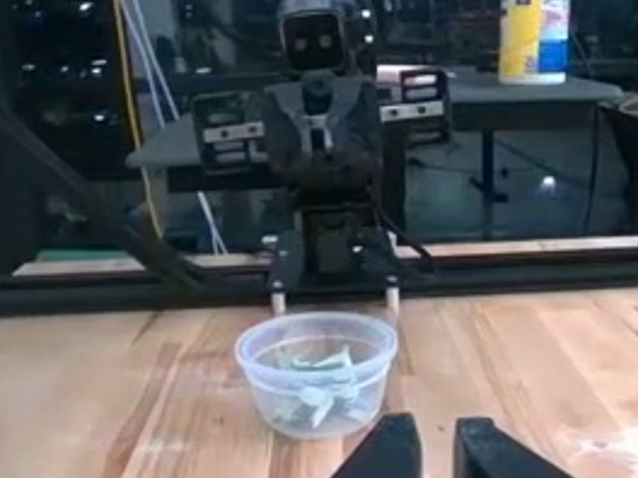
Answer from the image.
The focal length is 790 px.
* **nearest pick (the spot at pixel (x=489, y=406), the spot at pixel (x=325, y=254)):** The spot at pixel (x=489, y=406).
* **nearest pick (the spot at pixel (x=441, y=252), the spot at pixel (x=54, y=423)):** The spot at pixel (x=54, y=423).
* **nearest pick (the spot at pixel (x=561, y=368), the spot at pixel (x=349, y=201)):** The spot at pixel (x=561, y=368).
